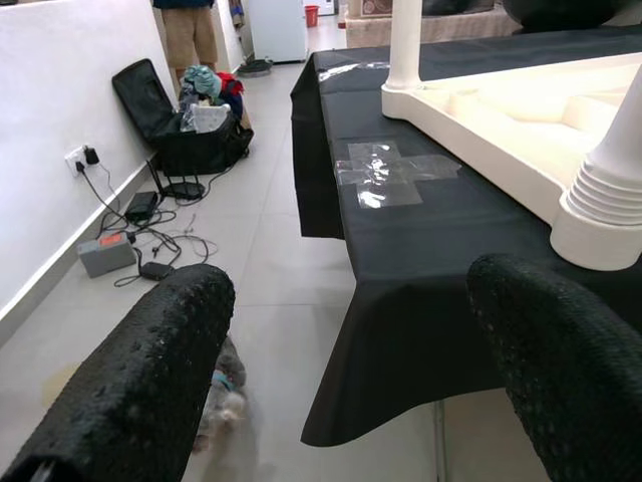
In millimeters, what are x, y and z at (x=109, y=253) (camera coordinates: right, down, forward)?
(-735, 53, 1400)

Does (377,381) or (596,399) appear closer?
(596,399)

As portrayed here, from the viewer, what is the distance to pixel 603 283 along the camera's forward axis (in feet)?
0.848

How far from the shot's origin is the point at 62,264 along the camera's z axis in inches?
55.76

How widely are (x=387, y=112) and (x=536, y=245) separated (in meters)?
0.310

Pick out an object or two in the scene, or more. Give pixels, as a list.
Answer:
- open black bag [187,130]

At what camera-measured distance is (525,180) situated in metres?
0.332

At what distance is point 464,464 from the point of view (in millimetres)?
842

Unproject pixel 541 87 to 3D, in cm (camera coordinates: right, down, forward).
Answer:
(27.3, -18.9, 51.2)

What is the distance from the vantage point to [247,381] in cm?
103.8

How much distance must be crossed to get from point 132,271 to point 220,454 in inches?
30.96

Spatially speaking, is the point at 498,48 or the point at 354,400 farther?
the point at 498,48

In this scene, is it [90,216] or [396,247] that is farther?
[90,216]

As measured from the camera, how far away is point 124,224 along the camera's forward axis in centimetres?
166.1

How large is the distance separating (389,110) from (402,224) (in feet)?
0.837

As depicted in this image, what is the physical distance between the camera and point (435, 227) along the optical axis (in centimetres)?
32.7

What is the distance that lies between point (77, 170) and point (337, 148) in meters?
1.397

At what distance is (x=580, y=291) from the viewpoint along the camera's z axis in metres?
0.073
